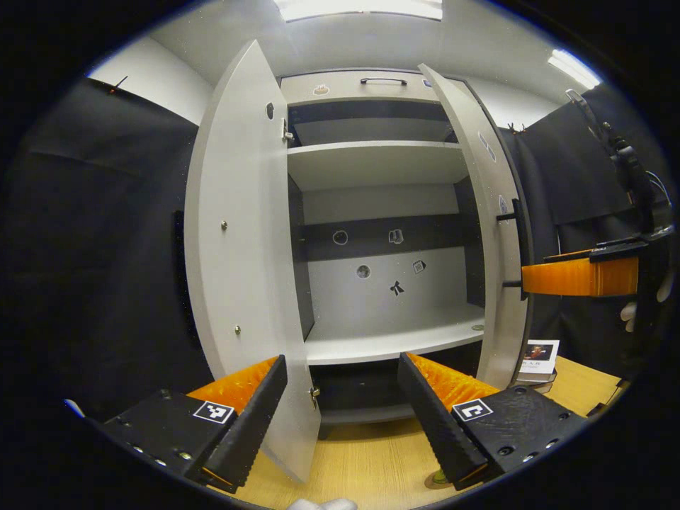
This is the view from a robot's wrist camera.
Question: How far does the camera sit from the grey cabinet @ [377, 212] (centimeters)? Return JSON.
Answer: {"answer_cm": 65.2}

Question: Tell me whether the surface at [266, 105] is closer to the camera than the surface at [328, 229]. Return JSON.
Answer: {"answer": true}

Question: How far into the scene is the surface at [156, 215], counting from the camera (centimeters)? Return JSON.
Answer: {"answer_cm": 64.6}

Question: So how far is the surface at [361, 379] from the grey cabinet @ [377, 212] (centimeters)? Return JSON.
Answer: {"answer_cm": 56.9}

